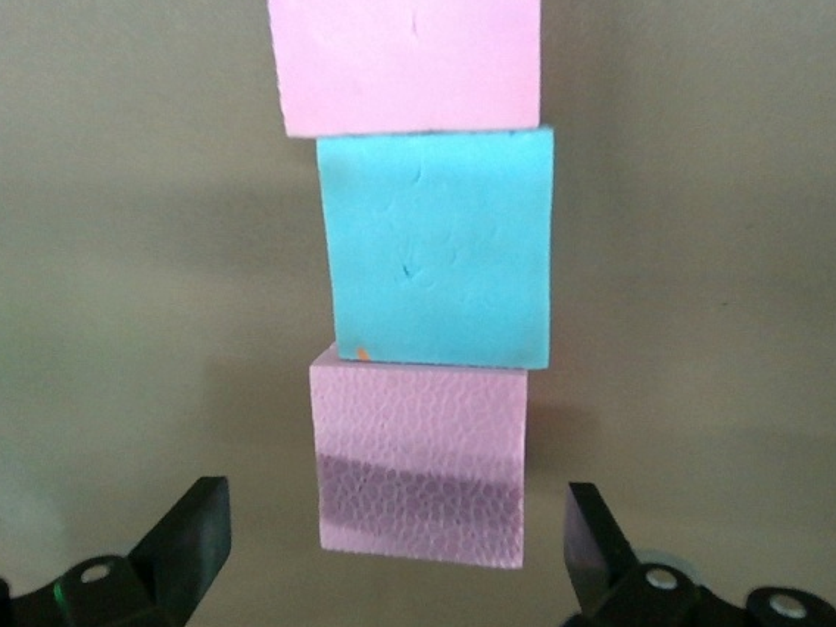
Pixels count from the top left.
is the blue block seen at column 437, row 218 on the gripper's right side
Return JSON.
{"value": true}
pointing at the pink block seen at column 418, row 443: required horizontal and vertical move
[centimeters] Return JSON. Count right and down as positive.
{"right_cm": 0.6, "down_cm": -2.2}
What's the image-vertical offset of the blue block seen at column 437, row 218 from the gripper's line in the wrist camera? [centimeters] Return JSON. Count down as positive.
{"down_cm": -8.3}
